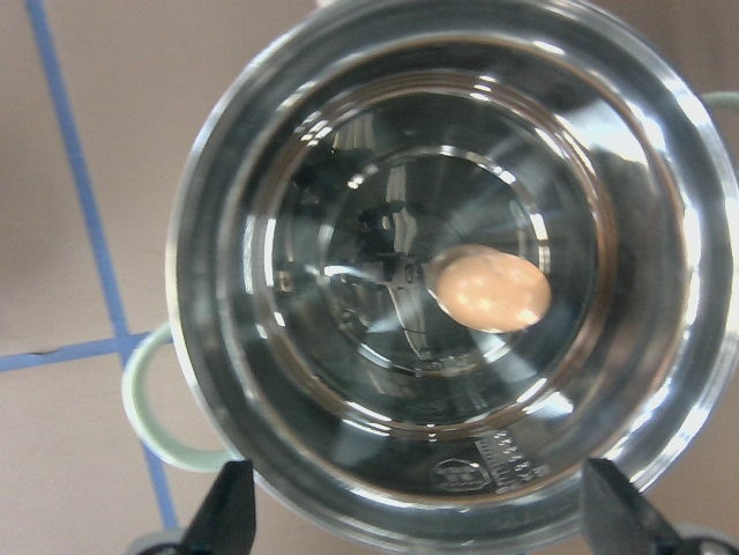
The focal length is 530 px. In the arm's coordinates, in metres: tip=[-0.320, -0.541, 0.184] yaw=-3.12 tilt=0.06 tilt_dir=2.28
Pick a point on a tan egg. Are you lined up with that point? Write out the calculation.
Tan egg: at (491, 289)
Where the gripper would land: (384, 339)
Gap right in the image ≈ 0.051 m
Gap up in the image ≈ 0.035 m
Image right, in the arm's axes = (cos(yaw), sin(yaw)) = (cos(-3.12), sin(-3.12)) = (-1.000, -0.022)
Image up, in the arm's axes = (-sin(yaw), cos(yaw)) = (0.022, -1.000)
Move = gap right · image right + gap up · image up = 0.051 · (-1.000, -0.022) + 0.035 · (0.022, -1.000) = (-0.050, -0.036) m
Target = tip + move = (-0.320, -0.541) + (-0.050, -0.036) = (-0.370, -0.577) m
Distance to move = √((-0.050)² + (-0.036)²) = 0.062 m
Lined up (within 0.02 m)? 0.062 ≥ 0.02, so no
